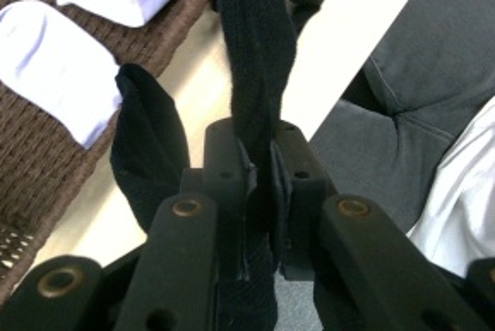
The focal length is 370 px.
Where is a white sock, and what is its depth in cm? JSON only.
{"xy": [48, 60], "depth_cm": 34.0}
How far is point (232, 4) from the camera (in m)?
0.086
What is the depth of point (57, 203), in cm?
34.0
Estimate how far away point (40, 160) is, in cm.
36.2
